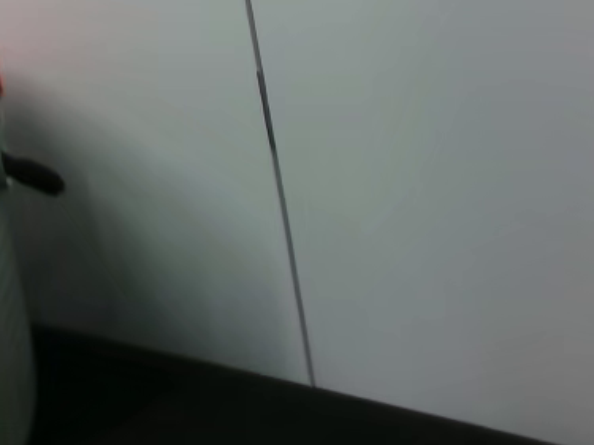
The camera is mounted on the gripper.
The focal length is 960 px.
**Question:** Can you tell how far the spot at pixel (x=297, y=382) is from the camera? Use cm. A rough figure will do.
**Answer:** about 57 cm

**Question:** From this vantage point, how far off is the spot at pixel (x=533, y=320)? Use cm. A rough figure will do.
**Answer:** about 46 cm

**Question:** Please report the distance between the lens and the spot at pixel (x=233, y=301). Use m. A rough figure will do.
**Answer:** about 0.57 m

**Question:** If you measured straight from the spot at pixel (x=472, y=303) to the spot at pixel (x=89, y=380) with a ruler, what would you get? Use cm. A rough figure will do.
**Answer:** about 25 cm

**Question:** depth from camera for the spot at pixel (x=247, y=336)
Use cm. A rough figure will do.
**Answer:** about 58 cm

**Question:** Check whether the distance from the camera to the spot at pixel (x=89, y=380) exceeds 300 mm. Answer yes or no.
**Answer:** yes

